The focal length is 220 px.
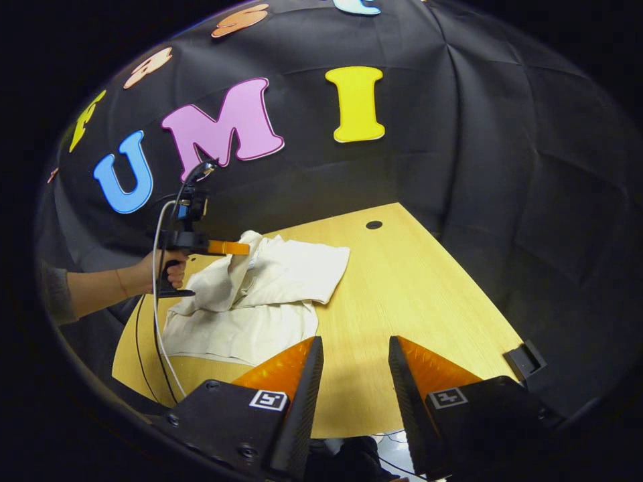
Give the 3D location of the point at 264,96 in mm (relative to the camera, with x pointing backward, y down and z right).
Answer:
(-481, -475, -184)

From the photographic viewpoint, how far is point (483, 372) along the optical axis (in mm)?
201

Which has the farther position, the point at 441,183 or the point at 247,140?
the point at 441,183

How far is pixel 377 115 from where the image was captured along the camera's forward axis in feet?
1.827

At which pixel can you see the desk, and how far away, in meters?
(412,294), 0.405 meters

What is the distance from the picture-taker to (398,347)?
0.122 m

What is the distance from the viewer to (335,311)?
424 mm

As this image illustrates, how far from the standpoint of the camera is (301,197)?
742 mm

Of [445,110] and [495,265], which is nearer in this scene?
[445,110]

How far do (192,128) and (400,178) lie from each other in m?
0.745

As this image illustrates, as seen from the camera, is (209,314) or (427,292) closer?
(427,292)

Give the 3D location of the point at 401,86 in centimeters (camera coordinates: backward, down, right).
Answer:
(-47.9, -56.4, 22.9)

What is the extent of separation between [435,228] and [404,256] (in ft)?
1.303

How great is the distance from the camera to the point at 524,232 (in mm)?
456

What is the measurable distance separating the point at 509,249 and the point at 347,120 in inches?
28.45

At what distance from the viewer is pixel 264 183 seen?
680mm

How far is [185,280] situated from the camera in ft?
2.277

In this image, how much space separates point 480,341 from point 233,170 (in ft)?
2.638
